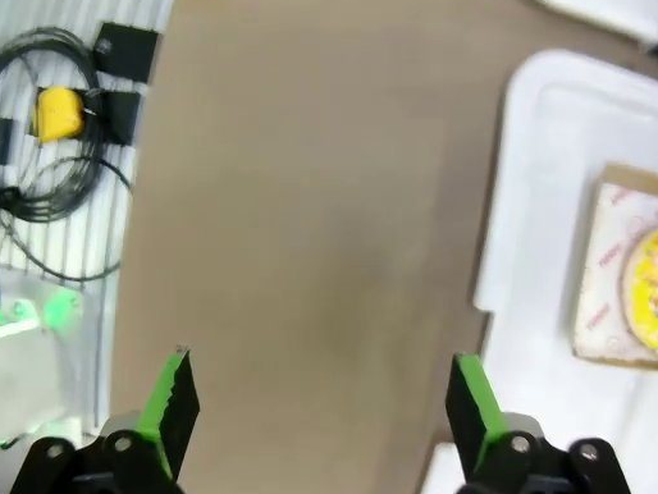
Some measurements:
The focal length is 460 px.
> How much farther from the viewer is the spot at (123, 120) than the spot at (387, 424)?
14 cm
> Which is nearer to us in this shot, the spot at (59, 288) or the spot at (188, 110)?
The spot at (188, 110)
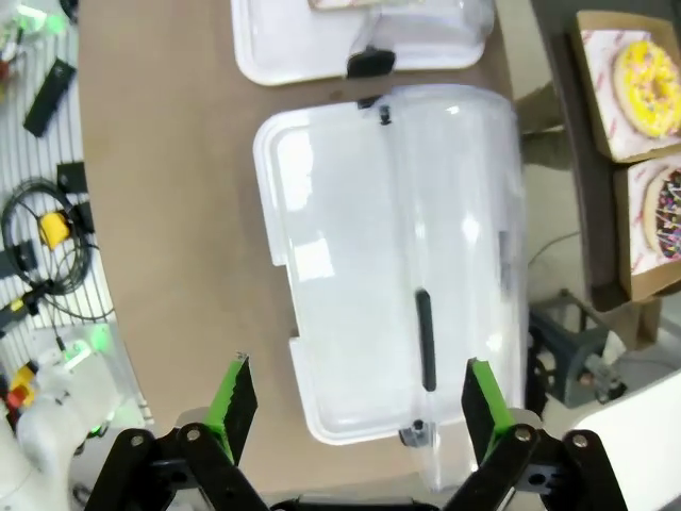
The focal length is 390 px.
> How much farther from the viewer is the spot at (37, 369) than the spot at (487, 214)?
16 cm
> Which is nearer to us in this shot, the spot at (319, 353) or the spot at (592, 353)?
The spot at (319, 353)
